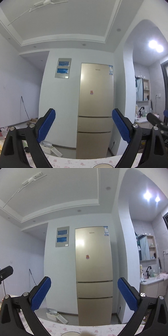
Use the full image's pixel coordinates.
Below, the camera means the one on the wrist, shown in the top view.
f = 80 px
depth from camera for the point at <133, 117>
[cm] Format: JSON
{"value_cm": 111.9}
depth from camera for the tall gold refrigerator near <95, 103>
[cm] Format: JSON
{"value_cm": 110.1}
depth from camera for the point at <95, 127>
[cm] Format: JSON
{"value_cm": 102.4}
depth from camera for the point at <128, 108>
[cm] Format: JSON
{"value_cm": 115.6}
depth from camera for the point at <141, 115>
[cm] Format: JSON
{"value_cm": 147.0}
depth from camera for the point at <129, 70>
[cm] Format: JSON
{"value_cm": 130.9}
